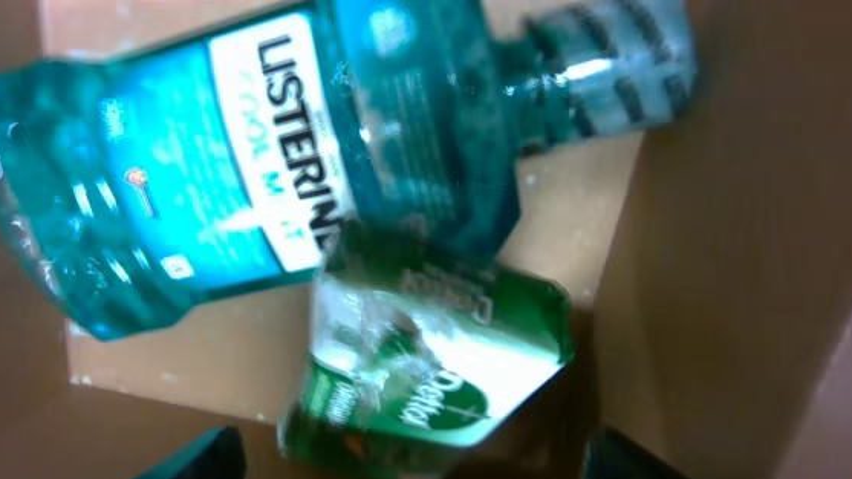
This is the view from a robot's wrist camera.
(1) If the end effector should aim straight at the teal bottle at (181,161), what in-plane move is needed? I need it in cm. Roughly is fine. Use a full sentence.
Solution: Relative to where the gripper currently aims, the teal bottle lies 5 cm left and 5 cm up.
(2) How far forward, along the gripper's axis, is the teal bottle from the tips of the jaws? I need it in cm. Roughly is fine. Use a full sentence.
Solution: Measured along the approach axis, the fingertips are short of the teal bottle by 4 cm.
